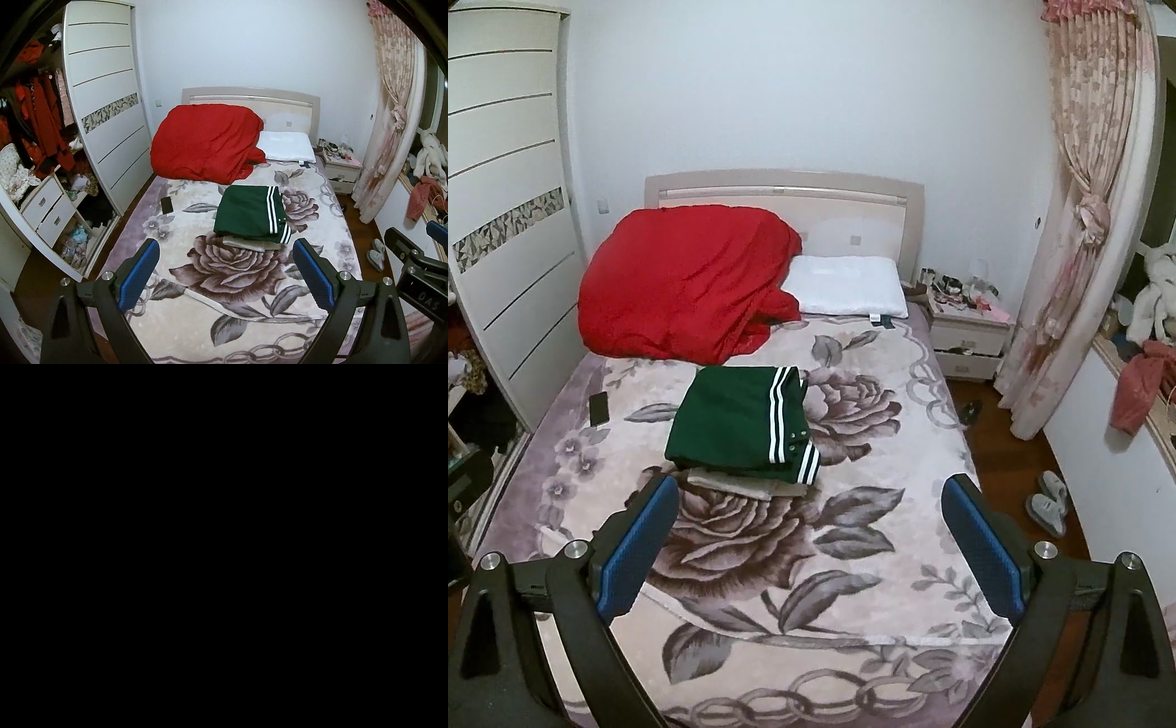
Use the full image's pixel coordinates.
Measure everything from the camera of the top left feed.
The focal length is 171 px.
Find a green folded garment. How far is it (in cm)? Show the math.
Location: (252, 214)
Endpoints: (217, 207), (286, 216)
Size in the image = sqrt((286 - 217)^2 + (216 - 207)^2) = 70 px
True size: about 30.3 cm
Distance = focal length * true size / size in the image = 171 * 30.3 / 70 = 74.0 cm
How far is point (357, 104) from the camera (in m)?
1.172
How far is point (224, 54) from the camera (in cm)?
117.2
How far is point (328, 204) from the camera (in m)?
0.952
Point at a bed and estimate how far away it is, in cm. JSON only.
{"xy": [173, 232], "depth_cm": 84.2}
